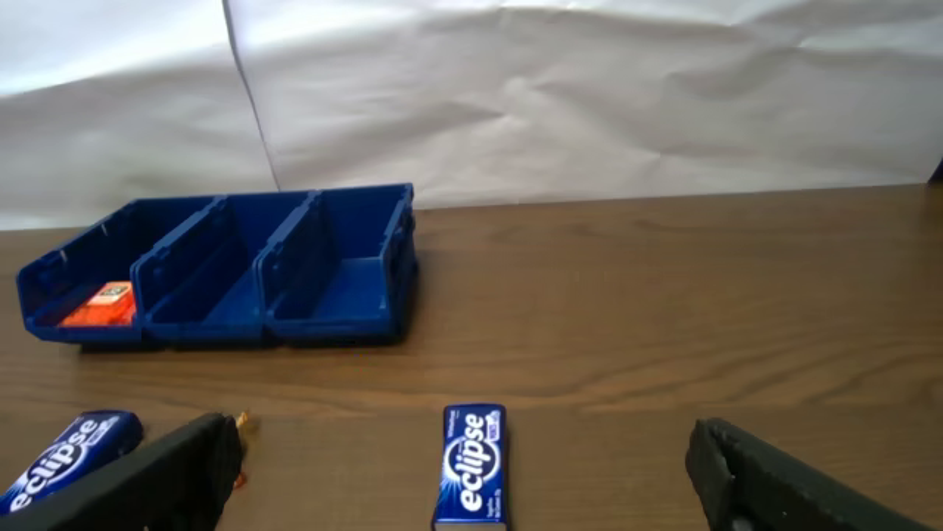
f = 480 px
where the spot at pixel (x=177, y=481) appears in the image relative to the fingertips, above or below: below
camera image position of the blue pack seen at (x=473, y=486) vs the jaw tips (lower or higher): lower
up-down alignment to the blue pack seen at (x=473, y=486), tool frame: down by 14 centimeters
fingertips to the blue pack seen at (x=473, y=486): 16 centimeters
